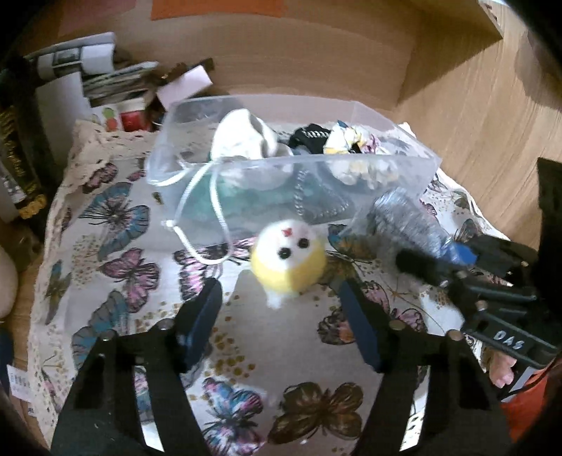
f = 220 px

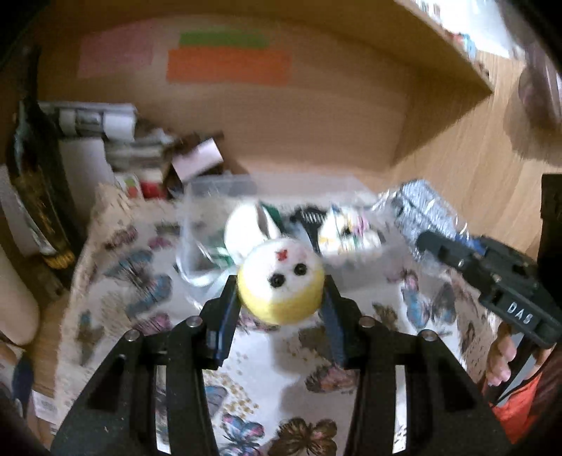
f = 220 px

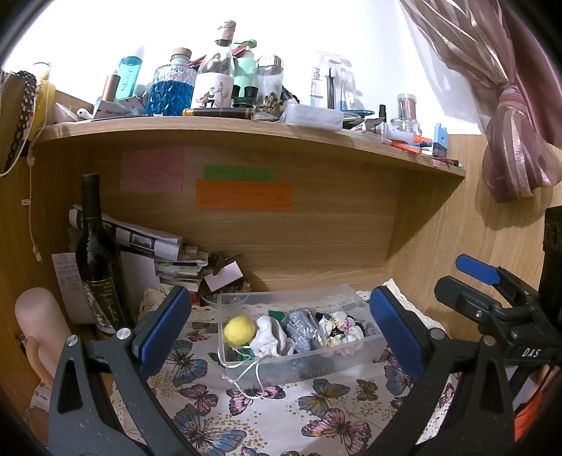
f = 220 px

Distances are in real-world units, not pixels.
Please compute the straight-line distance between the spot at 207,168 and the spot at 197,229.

5.1 in.

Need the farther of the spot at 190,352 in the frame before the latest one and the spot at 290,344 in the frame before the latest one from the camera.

The spot at 290,344 in the frame before the latest one.

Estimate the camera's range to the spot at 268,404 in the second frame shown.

5.1 in.

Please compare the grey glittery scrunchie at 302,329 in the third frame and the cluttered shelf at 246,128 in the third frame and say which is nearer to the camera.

The cluttered shelf.

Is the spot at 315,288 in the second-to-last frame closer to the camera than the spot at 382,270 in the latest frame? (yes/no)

Yes.

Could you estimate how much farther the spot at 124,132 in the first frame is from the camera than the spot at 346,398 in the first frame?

3.8 in.

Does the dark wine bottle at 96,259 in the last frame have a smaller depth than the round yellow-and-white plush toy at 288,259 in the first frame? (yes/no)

No.

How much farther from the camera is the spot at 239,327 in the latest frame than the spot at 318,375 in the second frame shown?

4.5 in.

